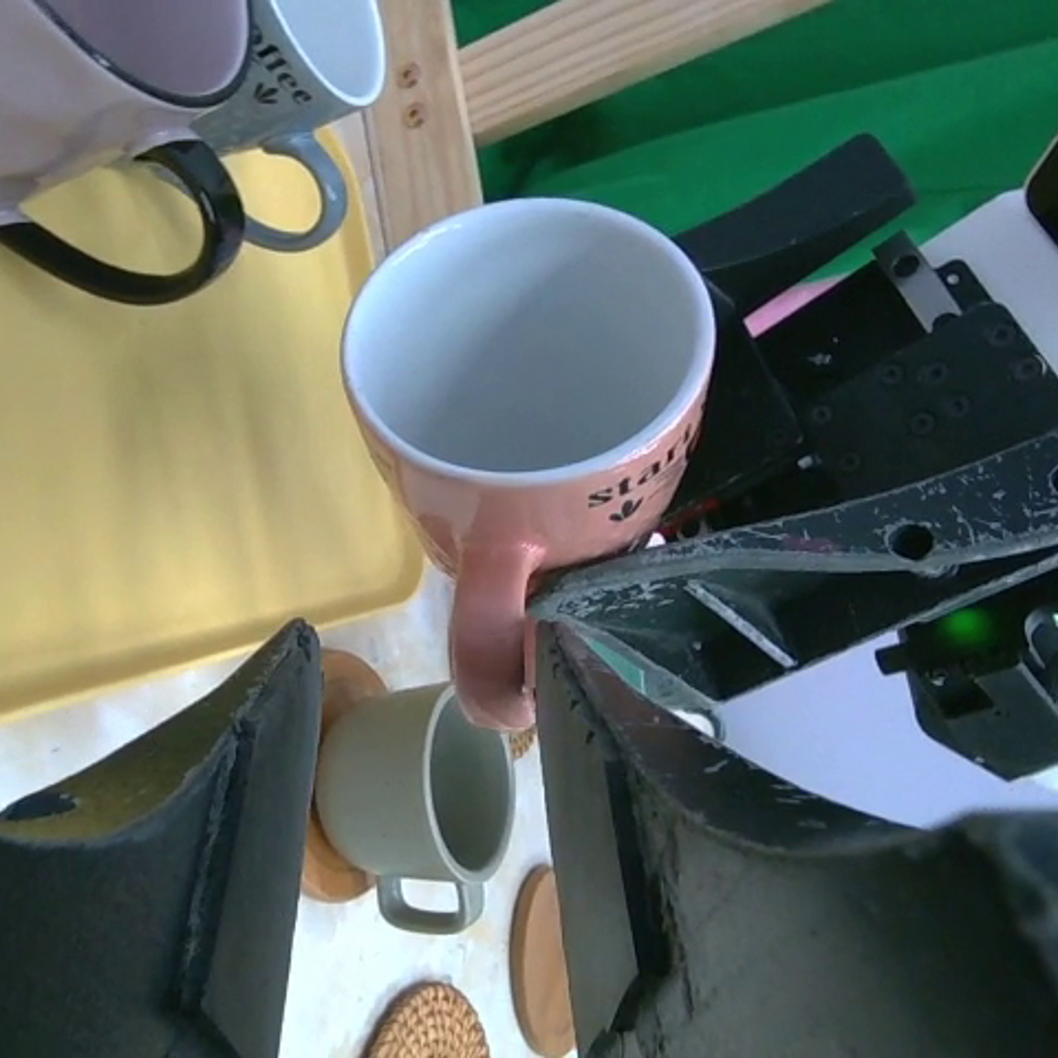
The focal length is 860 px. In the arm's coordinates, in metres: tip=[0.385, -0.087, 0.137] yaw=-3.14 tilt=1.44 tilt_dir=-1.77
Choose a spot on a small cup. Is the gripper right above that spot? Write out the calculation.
Small cup: pixel (316, 67)
Going straight down, the gripper lands at: (10, 733)
Error right in the image ≈ -0.009 m (as if seen from straight overhead; perspective puts the point's pixel right of the landing spot)
Error up in the image ≈ 0.170 m
Image right, in the arm's axes = (cos(yaw), sin(yaw)) = (cos(-3.14), sin(-3.14)) = (-1.000, -0.002)
Image up, in the arm's axes = (-sin(yaw), cos(yaw)) = (0.002, -1.000)
Move = error right × image right + error up × image up = -0.009 × (-1.000, -0.002) + 0.170 × (0.002, -1.000) = (0.009, -0.170) m
Target = tip + move = (0.385, -0.087) + (0.009, -0.170) = (0.394, -0.257) m
Distance to move = √(0.009² + (-0.170)²) = 0.170 m
Lined up (within 0.02 m)? 0.170 ≥ 0.02, so no
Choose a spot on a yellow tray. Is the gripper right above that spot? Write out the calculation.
Yellow tray: pixel (3, 494)
Going straight down, the gripper lands at: (10, 733)
Error right in the image ≈ -0.020 m
Error up in the image ≈ 0.057 m
Image right, in the arm's axes = (cos(yaw), sin(yaw)) = (cos(-3.14), sin(-3.14)) = (-1.000, -0.002)
Image up, in the arm's axes = (-sin(yaw), cos(yaw)) = (0.002, -1.000)
Move = error right × image right + error up × image up = -0.020 × (-1.000, -0.002) + 0.057 × (0.002, -1.000) = (0.020, -0.057) m
Target = tip + move = (0.385, -0.087) + (0.020, -0.057) = (0.405, -0.144) m
Distance to move = √(0.020² + (-0.057)²) = 0.060 m
Lined up (within 0.02 m)? 0.060 ≥ 0.02, so no
